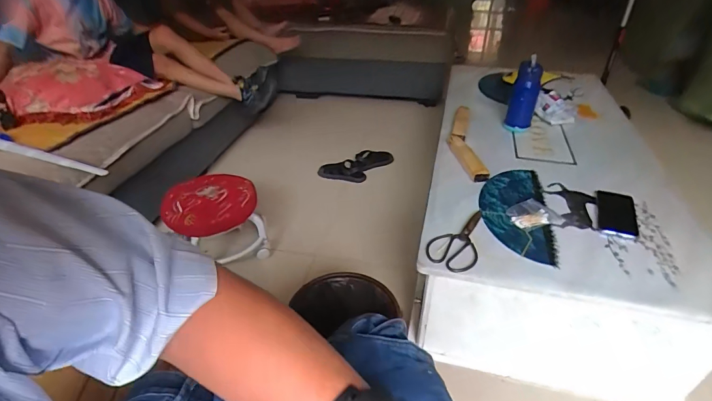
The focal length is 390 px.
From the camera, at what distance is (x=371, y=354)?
0.45 metres

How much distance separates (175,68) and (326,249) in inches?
37.01

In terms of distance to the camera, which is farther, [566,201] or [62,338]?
[566,201]

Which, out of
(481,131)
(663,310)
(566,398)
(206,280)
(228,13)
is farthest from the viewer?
(228,13)

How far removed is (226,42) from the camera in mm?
1980

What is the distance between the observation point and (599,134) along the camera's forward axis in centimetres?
129.0

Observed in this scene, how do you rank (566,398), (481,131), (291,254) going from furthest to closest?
1. (291,254)
2. (481,131)
3. (566,398)

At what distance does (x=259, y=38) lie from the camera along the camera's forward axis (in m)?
1.87

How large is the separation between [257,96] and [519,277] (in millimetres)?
1114

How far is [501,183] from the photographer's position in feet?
3.23

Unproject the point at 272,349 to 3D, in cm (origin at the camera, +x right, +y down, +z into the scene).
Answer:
(-6.2, 11.2, 28.9)

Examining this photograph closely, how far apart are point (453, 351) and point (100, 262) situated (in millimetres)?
834

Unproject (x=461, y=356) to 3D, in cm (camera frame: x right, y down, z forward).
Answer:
(24.9, 36.8, 91.1)

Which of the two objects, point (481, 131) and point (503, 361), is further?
point (481, 131)

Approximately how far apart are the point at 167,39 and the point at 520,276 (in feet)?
4.96

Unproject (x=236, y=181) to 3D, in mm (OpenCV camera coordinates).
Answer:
(-404, -65, 1307)

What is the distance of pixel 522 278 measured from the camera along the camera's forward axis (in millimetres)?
734

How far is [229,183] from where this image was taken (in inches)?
50.05

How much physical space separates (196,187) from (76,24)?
2.522ft

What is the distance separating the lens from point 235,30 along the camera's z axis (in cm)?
198.3

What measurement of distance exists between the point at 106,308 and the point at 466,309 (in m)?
0.72

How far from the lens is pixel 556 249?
2.580ft

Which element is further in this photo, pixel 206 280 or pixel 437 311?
pixel 437 311
